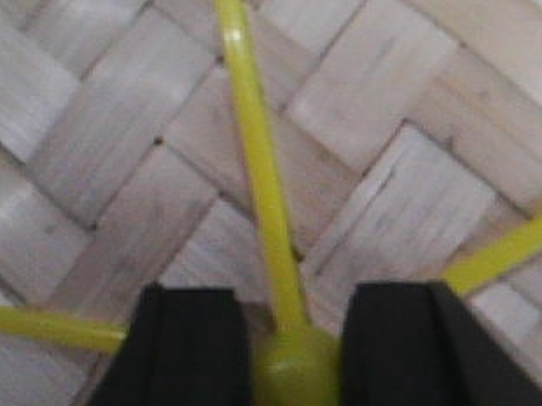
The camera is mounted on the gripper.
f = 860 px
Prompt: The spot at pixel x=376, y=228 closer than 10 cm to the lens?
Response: no

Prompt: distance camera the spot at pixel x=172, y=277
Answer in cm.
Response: approx. 13.6 cm

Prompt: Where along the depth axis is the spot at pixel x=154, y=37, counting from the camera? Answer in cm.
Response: approx. 13.7 cm

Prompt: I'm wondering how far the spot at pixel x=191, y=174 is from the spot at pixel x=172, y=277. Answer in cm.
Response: approx. 1.6 cm

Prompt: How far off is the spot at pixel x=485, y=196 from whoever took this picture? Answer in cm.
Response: approx. 13.3 cm

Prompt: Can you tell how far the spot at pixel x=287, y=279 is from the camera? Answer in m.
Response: approx. 0.131 m

